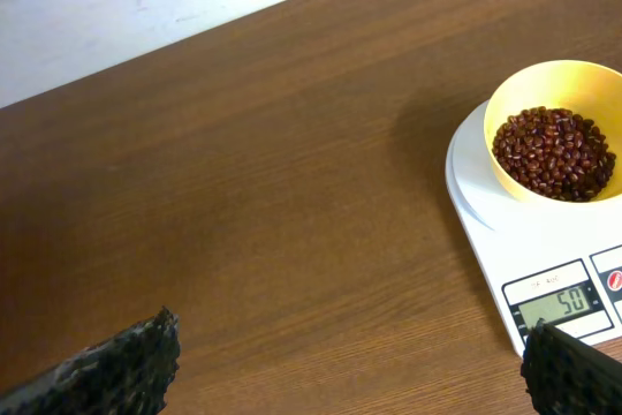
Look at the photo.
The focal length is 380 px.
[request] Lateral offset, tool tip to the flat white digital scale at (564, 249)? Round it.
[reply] 17 centimeters to the right, approximately.
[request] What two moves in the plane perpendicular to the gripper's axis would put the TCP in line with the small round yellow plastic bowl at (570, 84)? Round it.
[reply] The gripper should go 17 centimeters to the right and 3 centimeters up.
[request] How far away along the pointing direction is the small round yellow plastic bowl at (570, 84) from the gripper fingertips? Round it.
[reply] 24 centimeters ahead.
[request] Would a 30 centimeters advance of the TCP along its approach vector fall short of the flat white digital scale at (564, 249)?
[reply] No
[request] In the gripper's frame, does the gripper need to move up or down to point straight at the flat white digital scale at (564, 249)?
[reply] In the gripper's own frame, the vertical direction toward the flat white digital scale at (564, 249) is down.
